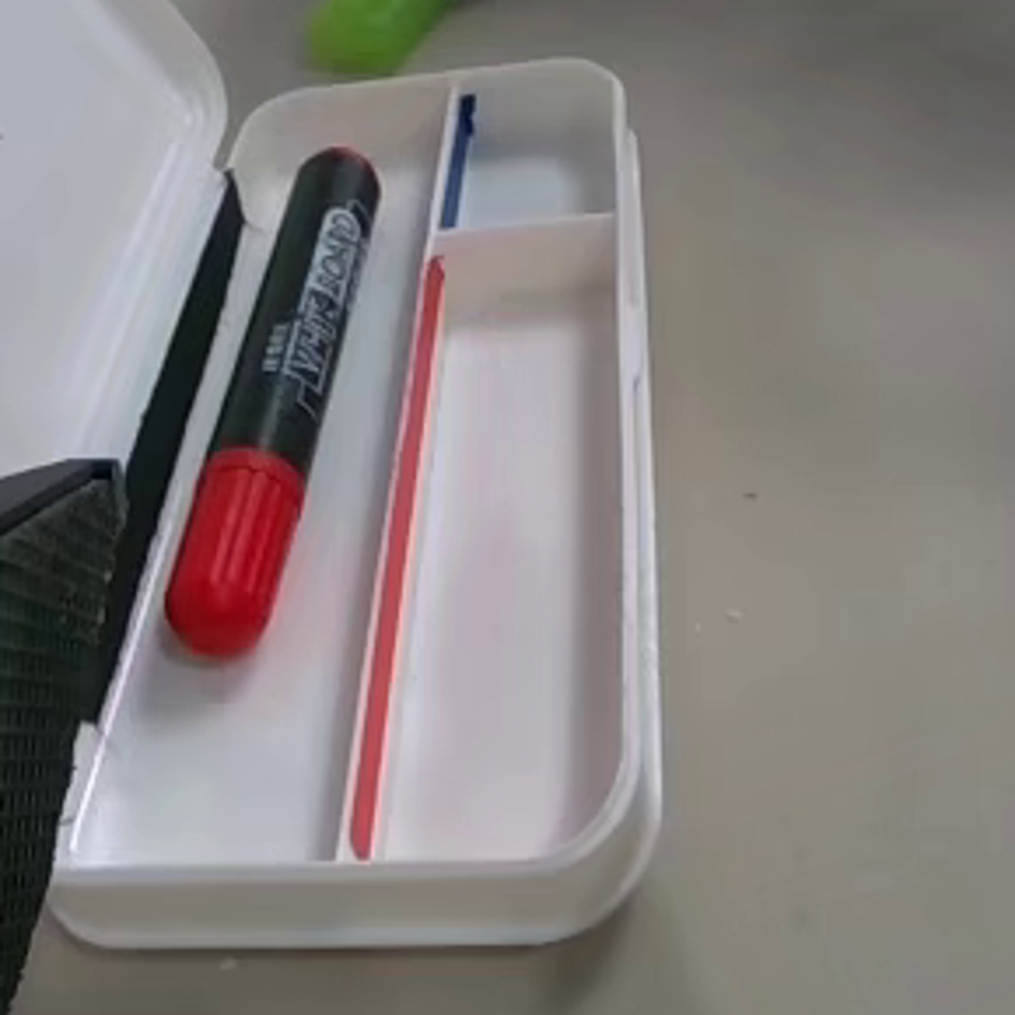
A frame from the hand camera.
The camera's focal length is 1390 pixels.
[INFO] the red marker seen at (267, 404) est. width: 0.015 m
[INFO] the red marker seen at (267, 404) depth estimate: 0.212 m
